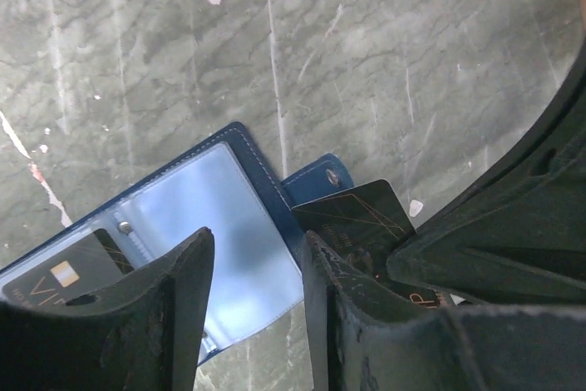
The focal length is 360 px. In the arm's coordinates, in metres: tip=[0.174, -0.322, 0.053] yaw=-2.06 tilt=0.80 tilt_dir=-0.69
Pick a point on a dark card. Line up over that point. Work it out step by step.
Dark card: pixel (353, 220)
Where the gripper would land: (246, 220)
Gap right in the picture: about 0.044 m
Gap up in the picture: about 0.005 m
Picture right, in the arm's axes = (cos(yaw), sin(yaw)) = (cos(-2.06), sin(-2.06)) = (-0.470, -0.883)
Picture up, in the arm's axes = (-sin(yaw), cos(yaw)) = (0.883, -0.470)
Move = gap right * picture right + gap up * picture up = 0.044 * (-0.470, -0.883) + 0.005 * (0.883, -0.470) = (-0.016, -0.041) m
New position = tip + move = (0.174, -0.322) + (-0.016, -0.041) = (0.158, -0.363) m
Length of the move = sqrt((-0.016)^2 + (-0.041)^2) = 0.044 m
Lined up before the move (within 0.02 m)? 0.044 >= 0.02, so no
